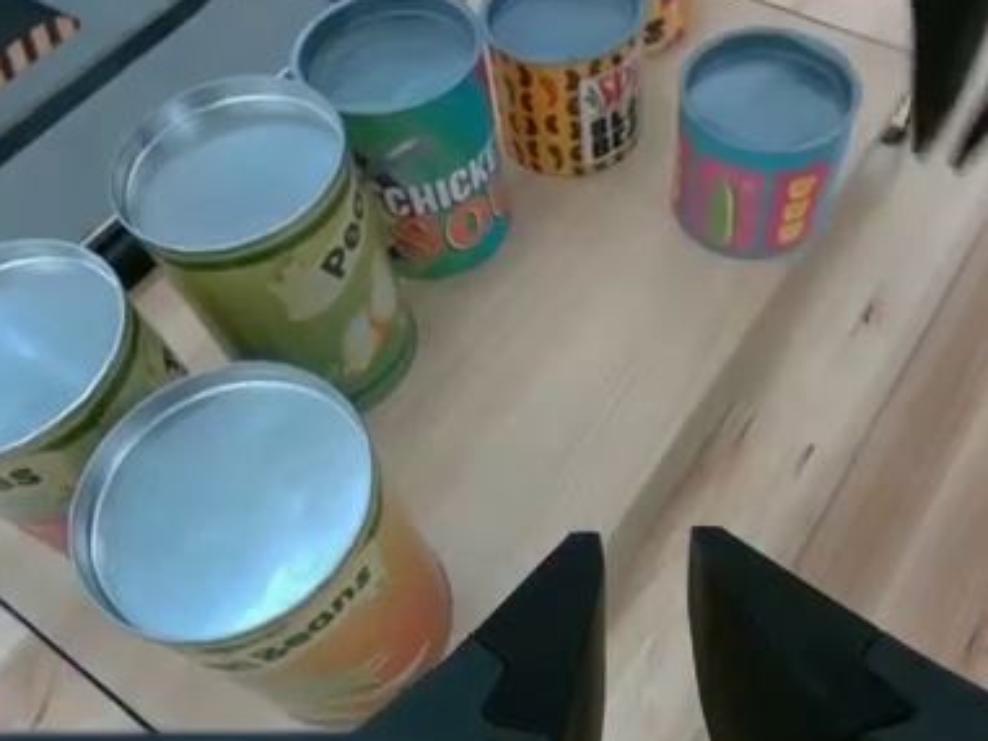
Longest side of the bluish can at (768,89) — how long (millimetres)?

82 millimetres

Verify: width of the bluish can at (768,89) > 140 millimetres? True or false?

False

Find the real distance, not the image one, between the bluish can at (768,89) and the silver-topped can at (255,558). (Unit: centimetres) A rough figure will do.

24 centimetres

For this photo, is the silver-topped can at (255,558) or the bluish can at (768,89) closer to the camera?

The silver-topped can

